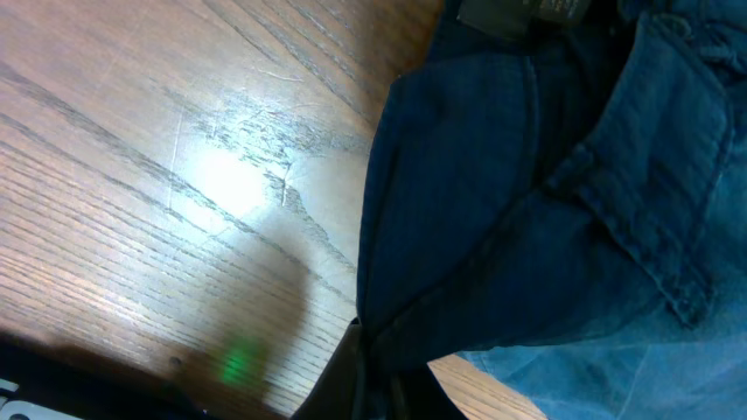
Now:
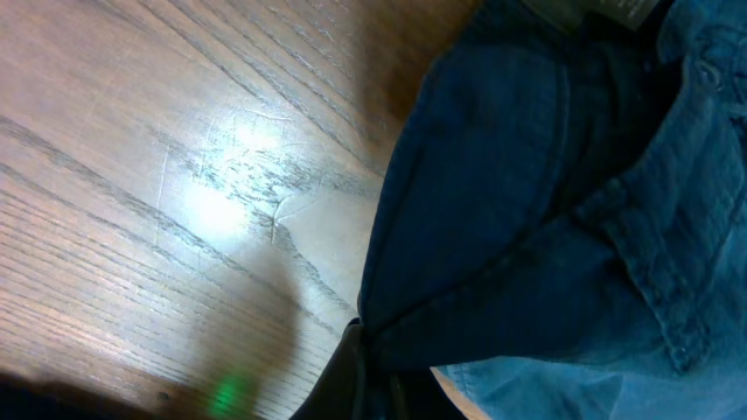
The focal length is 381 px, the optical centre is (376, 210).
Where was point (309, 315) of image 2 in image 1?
[318, 279]
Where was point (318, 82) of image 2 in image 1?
[329, 43]
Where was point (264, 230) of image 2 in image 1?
[275, 192]
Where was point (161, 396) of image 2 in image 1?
[173, 360]
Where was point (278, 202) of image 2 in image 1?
[289, 164]
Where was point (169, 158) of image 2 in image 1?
[184, 119]
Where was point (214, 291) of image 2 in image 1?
[225, 253]
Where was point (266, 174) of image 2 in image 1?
[278, 135]
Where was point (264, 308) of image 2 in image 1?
[274, 271]
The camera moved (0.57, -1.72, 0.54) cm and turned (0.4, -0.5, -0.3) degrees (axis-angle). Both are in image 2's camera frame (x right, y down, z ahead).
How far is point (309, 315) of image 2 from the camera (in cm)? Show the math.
Match in image 1: (318, 279)
Lens distortion: small
Without the rotation = (318, 279) rotated by (-0.4, 0.5, 0.3) degrees = (321, 281)
Parallax in y = 281 − 315 = -34 px
Pixels from centre = 281 − 210 = 71 px
Depth = (focal length × move down − pixels from centre × move ahead) ÷ parallax = (381 × (-1.72) − 71 × 0.54) ÷ (-34) = (-655.32 − 38.34) ÷ (-34) = -693.66 ÷ (-34) = 20.4 cm
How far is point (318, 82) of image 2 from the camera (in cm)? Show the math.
Match in image 1: (329, 43)
Lens distortion: small
Without the rotation = (329, 43) rotated by (-0.4, 0.5, 0.3) degrees = (333, 46)
Parallax in y = 46 − 82 = -36 px
Pixels from centre = 46 − 210 = -164 px
Depth = (focal length × move down − pixels from centre × move ahead) ÷ parallax = (381 × (-1.72) − (-164) × 0.54) ÷ (-36) = (-655.32 − (-88.56)) ÷ (-36) = -566.76 ÷ (-36) = 15.7 cm
